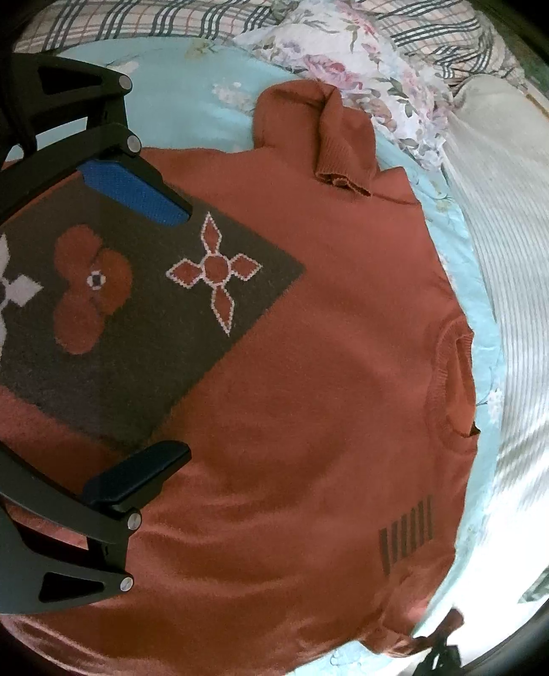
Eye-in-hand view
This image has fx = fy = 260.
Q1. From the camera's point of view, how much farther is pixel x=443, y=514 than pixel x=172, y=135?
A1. 0.036 m

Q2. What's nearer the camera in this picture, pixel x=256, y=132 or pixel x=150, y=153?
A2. Pixel x=150, y=153

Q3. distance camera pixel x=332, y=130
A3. 0.215 m

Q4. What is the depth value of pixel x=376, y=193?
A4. 0.228 m

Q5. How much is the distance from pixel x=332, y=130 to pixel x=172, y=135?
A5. 0.170 m

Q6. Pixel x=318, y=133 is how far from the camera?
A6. 0.221 m

